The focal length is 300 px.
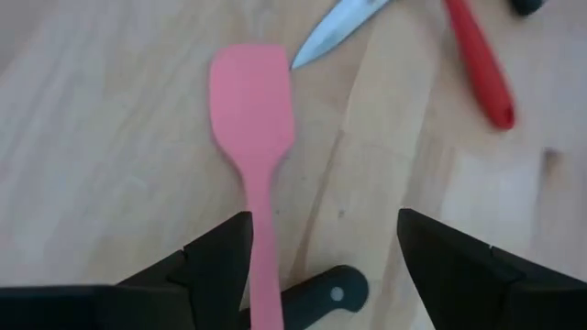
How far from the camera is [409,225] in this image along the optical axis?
0.097 meters

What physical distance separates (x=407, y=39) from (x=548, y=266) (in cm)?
16.5

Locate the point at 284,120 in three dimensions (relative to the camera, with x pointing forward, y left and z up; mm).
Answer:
(146, 5, 23)

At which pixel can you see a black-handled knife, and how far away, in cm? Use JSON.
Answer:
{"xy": [320, 292], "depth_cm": 12.8}

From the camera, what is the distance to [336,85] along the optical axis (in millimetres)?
161

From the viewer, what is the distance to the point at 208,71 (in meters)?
0.142

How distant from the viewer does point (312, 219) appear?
5.71 inches

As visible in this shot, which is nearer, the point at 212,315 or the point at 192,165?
the point at 212,315

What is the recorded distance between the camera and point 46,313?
37mm

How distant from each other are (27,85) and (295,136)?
115mm

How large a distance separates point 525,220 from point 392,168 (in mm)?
99

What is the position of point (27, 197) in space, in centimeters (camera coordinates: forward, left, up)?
(11.4, 10.4, -1.1)

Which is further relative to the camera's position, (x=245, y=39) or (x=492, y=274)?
(x=245, y=39)

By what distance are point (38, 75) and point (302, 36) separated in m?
0.121

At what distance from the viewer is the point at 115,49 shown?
0.132m

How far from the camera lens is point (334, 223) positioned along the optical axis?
0.148 metres

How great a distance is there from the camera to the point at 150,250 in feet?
0.404

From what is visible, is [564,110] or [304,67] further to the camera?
[564,110]
